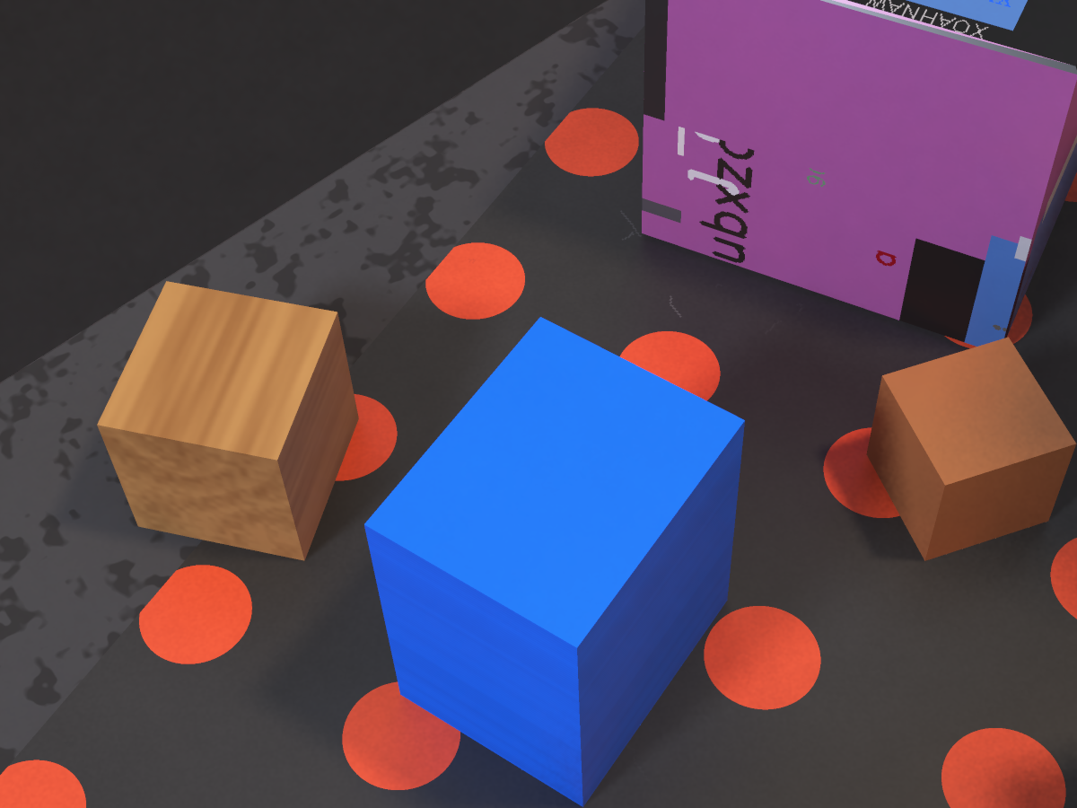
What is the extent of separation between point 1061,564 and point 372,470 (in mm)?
121

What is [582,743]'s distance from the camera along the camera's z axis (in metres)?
0.27

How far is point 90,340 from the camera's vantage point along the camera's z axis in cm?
34.3

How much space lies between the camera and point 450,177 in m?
0.36

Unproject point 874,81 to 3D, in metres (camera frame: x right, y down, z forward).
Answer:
(0.055, -0.053, 0.295)

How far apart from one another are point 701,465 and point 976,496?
0.203ft

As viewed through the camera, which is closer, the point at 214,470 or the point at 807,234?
the point at 214,470

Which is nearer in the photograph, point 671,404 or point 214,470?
point 671,404

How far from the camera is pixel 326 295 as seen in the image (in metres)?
0.35

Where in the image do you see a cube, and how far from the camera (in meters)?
[968,448], 0.293 meters

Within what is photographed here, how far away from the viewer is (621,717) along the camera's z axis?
0.915ft

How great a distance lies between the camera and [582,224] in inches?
13.99

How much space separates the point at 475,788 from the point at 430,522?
2.18 inches

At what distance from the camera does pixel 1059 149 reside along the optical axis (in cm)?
29.3

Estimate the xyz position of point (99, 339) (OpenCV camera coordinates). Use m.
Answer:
(-0.084, -0.012, 0.343)

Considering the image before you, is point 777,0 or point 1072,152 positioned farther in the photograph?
point 1072,152

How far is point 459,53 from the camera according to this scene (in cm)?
157.5

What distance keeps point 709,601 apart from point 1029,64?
98mm
